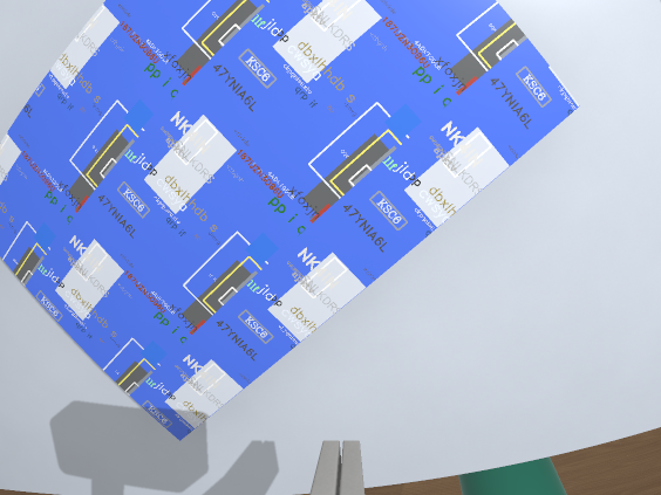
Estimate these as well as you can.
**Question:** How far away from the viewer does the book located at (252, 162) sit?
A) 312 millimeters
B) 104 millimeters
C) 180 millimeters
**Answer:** C

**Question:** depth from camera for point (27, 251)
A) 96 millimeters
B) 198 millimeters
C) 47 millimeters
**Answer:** B

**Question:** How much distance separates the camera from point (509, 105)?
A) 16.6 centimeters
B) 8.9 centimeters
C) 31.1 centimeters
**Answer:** A

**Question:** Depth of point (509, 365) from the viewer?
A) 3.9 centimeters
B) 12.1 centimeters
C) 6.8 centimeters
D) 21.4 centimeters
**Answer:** D

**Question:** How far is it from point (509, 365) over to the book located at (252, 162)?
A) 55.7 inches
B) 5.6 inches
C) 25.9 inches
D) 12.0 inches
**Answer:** B

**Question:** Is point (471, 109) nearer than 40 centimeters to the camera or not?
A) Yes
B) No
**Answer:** A

